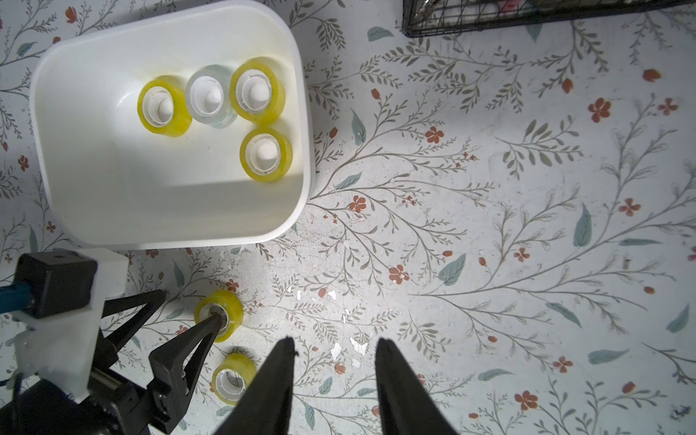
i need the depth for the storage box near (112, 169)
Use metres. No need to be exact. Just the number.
0.27

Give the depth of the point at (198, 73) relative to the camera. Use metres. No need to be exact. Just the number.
0.23

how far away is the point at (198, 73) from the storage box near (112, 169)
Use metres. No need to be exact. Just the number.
0.14

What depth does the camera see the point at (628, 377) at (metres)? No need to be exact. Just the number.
0.22

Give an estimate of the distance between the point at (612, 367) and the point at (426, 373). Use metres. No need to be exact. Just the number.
0.16

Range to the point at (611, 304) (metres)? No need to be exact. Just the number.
0.22

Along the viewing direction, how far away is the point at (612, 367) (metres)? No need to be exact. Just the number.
0.22

